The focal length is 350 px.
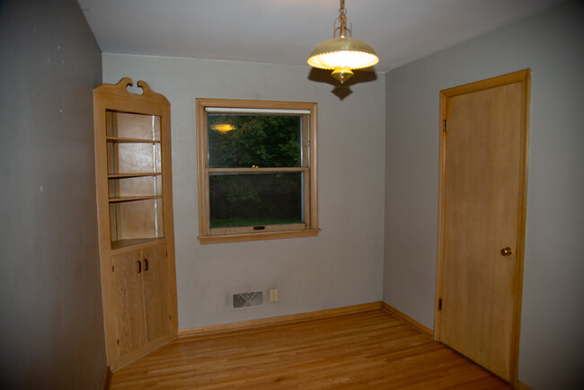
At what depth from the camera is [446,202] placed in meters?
3.22

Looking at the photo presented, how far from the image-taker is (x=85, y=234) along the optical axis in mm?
2287

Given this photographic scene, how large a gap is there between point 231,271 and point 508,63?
2.97 meters

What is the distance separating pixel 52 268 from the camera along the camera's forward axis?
1.58 metres

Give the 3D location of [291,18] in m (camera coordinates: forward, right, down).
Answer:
(2.46, 0.00, -1.22)

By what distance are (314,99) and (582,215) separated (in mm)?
2491

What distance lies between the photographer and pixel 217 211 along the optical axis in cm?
359

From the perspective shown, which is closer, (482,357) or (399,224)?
(482,357)

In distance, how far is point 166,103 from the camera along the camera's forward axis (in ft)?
10.6

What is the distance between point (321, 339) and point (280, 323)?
20.8 inches

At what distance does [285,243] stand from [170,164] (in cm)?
141

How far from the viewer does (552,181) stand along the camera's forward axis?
7.60 feet

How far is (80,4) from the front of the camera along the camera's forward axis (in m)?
2.18

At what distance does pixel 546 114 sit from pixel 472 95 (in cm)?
66

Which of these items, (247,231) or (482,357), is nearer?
(482,357)

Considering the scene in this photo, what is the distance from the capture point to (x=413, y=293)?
3.65 m

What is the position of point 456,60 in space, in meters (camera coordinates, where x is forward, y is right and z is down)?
(3.02, 1.40, -1.14)

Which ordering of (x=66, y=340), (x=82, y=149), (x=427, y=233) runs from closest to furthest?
(x=66, y=340) → (x=82, y=149) → (x=427, y=233)

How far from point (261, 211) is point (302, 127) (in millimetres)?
1005

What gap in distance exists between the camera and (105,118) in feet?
9.25

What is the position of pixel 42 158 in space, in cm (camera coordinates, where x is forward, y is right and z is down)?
(150, -106, -15)

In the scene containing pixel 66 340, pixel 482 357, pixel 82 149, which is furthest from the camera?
pixel 482 357
